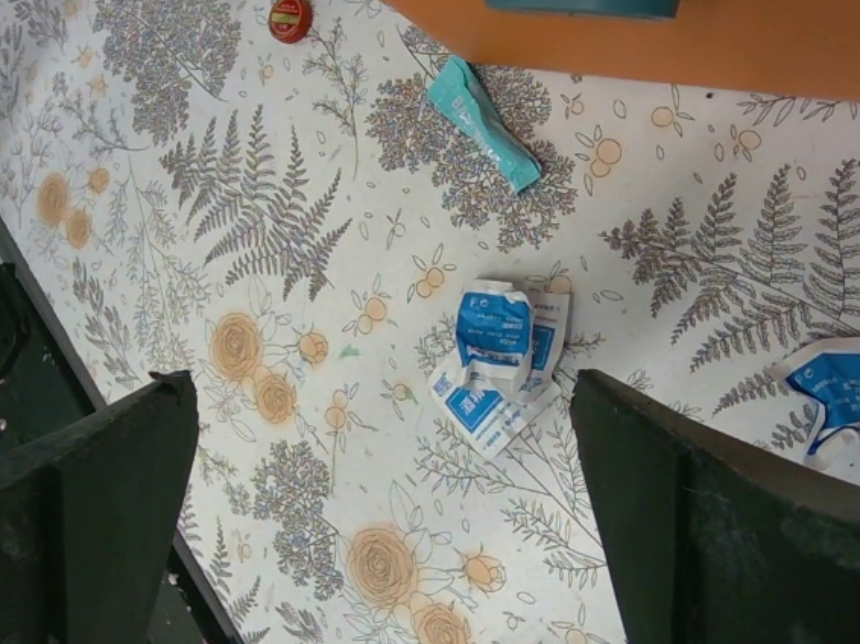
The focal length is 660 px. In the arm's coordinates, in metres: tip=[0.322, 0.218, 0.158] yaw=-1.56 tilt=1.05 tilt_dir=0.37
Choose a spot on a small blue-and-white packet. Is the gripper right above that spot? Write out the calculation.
Small blue-and-white packet: pixel (848, 371)
Where the gripper would land: (577, 366)
Offset right in the image: about 0.095 m
Offset up in the image: about -0.001 m
Image right, in the arm's axes = (cos(yaw), sin(yaw)) = (cos(-1.56), sin(-1.56)) = (0.011, -1.000)
Image up, in the arm's axes = (-sin(yaw), cos(yaw)) = (1.000, 0.011)
Move = offset right * image right + offset up * image up = 0.095 * (0.011, -1.000) + (-0.001) * (1.000, 0.011) = (0.000, -0.095) m
New position = tip + move = (0.322, 0.218) + (0.000, -0.095) = (0.322, 0.123) m
Length of the move = sqrt(0.000^2 + (-0.095)^2) = 0.095 m
Lined up (within 0.02 m)? 0.095 >= 0.02, so no
